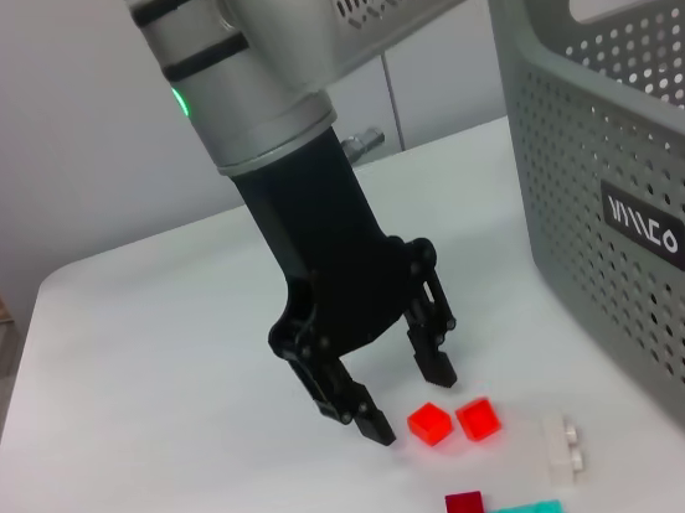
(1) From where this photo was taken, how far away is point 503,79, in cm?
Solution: 40.1 centimeters
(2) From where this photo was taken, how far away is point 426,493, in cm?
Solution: 34.9 centimeters
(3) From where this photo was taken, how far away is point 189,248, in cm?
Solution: 63.3 centimeters
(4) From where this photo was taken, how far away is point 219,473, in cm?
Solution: 39.7 centimeters
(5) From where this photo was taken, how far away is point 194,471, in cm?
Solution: 40.4 centimeters
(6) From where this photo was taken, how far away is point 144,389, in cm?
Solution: 47.9 centimeters
